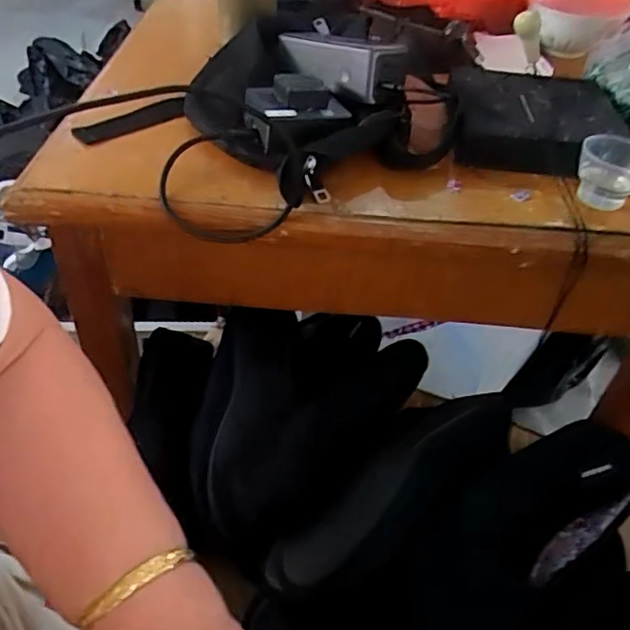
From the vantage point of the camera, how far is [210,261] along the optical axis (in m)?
0.478

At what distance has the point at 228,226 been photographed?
18.01 inches

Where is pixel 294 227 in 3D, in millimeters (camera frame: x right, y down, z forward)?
(-16, -67, 454)

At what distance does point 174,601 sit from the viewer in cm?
28.3

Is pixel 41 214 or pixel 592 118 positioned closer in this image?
pixel 41 214

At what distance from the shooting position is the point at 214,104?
0.521 meters

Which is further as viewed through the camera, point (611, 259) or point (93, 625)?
point (611, 259)

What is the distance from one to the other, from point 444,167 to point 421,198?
5.2 cm

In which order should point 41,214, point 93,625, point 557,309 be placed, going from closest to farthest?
1. point 93,625
2. point 41,214
3. point 557,309

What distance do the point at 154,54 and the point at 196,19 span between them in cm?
9.8

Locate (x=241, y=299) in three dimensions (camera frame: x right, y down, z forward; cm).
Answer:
(-6.4, -1.4, 52.3)

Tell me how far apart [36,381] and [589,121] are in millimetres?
484

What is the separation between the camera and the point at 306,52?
0.531 meters

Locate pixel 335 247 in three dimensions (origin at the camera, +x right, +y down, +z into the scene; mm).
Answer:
(16, -54, 467)

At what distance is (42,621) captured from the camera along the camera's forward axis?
367 millimetres

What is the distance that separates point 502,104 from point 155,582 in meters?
0.467

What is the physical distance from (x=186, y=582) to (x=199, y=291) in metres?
0.269

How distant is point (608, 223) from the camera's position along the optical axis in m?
0.473

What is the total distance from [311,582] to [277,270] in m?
0.231

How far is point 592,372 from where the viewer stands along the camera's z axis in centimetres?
103.7

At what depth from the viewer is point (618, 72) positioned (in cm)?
58.7

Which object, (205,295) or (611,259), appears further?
(205,295)

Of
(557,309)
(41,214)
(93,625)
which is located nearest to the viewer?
(93,625)
